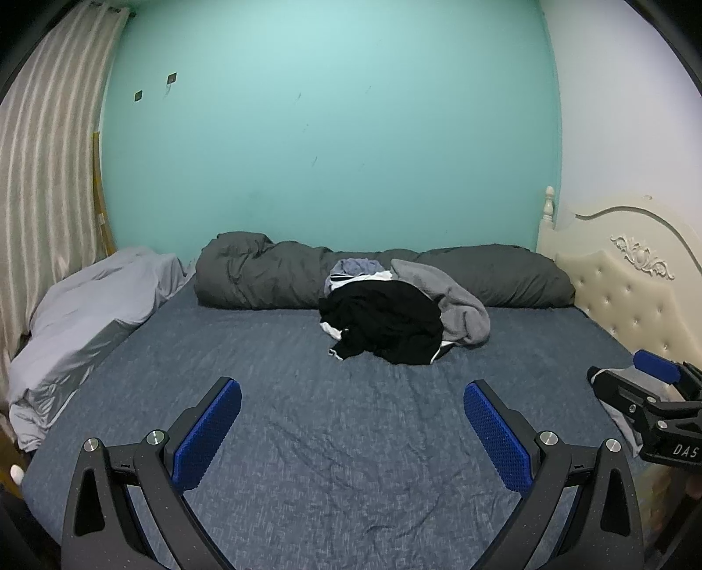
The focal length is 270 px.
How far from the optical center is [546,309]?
1044mm

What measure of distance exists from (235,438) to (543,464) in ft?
2.004

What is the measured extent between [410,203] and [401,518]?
50.56 inches

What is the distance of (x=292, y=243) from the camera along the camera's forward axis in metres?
1.236

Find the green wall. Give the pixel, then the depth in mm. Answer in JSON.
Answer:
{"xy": [329, 132], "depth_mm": 1140}

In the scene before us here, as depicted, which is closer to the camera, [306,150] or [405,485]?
[405,485]

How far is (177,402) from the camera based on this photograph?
0.559 m

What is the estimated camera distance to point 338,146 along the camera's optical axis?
1.171 metres

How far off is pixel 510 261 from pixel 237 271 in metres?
1.212

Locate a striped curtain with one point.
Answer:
(48, 176)

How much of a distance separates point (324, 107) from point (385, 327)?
108.7 cm

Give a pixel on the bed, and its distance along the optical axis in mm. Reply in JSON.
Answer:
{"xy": [281, 439], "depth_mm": 519}

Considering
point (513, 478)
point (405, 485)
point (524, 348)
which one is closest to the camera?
point (513, 478)

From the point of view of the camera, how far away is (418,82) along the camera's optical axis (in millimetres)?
1016

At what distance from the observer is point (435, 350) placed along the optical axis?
0.816 m

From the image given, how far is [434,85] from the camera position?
101.9cm

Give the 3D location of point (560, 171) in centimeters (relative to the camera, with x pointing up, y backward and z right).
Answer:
(76.0, -113.8, 125.7)

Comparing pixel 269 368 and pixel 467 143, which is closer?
pixel 269 368

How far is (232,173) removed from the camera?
1.206 meters

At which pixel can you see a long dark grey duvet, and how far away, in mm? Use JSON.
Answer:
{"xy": [263, 276], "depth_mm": 1003}

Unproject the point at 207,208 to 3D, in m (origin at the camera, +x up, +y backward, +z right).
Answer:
(0.484, -1.270, -0.801)
